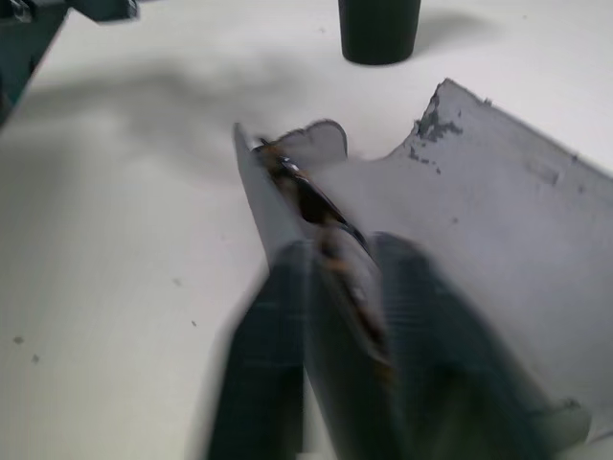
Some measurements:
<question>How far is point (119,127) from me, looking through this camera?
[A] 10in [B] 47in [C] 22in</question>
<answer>[A]</answer>
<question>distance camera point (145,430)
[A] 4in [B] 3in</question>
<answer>[A]</answer>
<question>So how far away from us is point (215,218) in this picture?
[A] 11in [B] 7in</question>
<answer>[B]</answer>
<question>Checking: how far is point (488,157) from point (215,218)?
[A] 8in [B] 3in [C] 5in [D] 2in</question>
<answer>[C]</answer>
